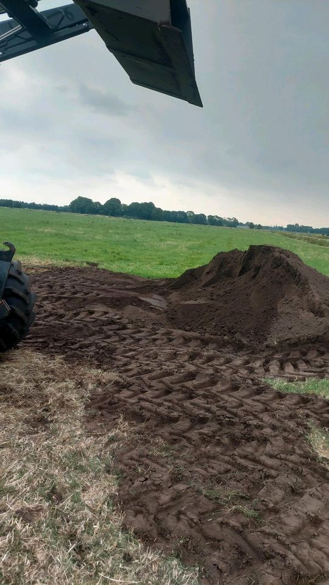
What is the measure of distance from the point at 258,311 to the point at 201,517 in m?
5.95

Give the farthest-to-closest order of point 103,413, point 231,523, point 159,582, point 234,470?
point 103,413 > point 234,470 > point 231,523 > point 159,582

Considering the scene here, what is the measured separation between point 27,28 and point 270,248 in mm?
6844

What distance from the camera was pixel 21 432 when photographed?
3689 mm

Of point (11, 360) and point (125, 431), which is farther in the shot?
point (11, 360)

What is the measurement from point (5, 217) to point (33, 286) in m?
39.0

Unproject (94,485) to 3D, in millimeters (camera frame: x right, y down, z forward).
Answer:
(-493, 1356, 2994)

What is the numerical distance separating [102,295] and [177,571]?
25.4ft

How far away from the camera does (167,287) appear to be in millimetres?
11461

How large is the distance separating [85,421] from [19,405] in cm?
76

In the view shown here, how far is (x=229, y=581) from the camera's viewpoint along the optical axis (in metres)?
2.36

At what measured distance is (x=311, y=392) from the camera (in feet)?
17.2

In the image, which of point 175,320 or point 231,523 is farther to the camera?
point 175,320

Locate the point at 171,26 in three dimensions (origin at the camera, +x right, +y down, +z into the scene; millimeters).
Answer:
(42, -1593, 2559)

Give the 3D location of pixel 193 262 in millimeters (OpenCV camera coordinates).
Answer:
(1260, -1286, 18594)

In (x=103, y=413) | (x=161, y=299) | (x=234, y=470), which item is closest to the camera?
(x=234, y=470)

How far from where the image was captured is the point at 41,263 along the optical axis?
15438 mm

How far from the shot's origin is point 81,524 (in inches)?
102

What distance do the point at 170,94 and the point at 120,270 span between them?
11364 millimetres

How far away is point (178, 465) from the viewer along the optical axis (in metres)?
3.38

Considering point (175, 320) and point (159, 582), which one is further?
point (175, 320)

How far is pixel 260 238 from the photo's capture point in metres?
44.9

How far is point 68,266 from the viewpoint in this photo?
590 inches
